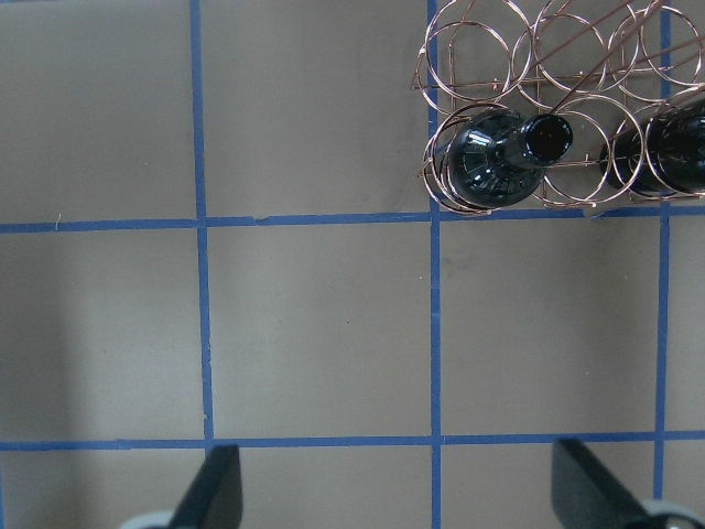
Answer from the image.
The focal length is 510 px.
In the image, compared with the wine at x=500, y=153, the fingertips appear lower.
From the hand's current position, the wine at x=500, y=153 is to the right.
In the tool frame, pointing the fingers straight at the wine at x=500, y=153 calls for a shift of 0.083 metres to the right and 0.115 metres up.
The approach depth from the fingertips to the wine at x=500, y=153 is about 0.187 metres.
